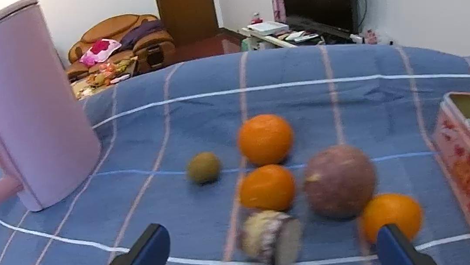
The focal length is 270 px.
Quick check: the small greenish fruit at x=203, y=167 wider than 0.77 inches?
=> yes
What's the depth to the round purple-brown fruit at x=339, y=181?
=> 6.1 inches
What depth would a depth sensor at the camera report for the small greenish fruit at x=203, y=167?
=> 8.5 inches
